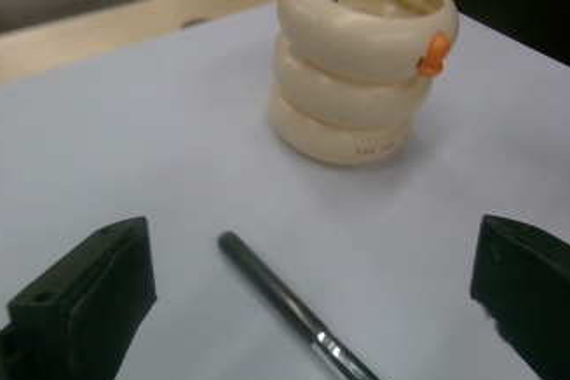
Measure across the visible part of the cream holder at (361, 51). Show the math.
Real size ≈ 9.1 cm
Edges: (274, 82), (429, 82)
Size in the image = 429 - 274 = 155 px
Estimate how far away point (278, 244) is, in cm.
21.3
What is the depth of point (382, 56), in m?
0.18
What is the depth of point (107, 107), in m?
0.27
